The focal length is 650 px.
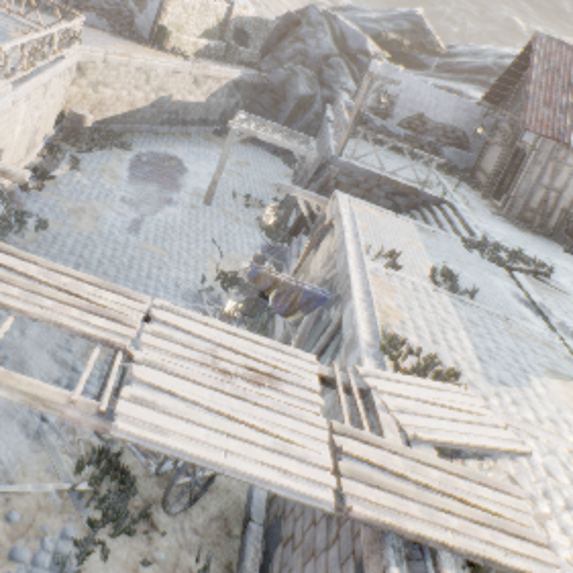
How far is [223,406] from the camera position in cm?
656

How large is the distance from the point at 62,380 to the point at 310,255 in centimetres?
780

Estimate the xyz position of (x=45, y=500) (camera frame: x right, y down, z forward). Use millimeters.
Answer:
(-3351, 2859, 9280)

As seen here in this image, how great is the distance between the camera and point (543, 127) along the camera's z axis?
839 inches

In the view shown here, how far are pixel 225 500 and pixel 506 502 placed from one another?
4922mm

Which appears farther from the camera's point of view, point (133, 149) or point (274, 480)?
point (133, 149)

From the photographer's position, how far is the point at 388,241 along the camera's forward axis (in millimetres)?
14932

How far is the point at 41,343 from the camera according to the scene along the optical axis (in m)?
12.1

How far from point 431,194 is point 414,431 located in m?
15.1

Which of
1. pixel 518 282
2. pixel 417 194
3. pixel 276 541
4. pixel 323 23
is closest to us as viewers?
pixel 276 541

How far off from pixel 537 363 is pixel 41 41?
46.0ft

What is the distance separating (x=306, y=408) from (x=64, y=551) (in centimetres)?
410

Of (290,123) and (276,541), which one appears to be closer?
(276,541)

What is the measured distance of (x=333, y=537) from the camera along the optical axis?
787 centimetres

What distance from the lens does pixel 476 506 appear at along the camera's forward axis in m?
6.87

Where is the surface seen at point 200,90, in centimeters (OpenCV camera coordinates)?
(-419, -959, 3033)

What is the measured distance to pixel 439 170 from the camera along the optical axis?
2707 centimetres

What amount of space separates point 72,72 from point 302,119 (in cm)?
1442

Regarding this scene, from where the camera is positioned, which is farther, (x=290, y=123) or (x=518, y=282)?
(x=290, y=123)

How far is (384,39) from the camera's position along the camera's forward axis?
1600 inches

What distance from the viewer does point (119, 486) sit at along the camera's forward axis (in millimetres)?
9695

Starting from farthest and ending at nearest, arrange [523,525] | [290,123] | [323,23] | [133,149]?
[323,23] > [290,123] > [133,149] > [523,525]

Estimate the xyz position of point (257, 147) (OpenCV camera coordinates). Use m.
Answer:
(-1.58, -7.47, 33.87)
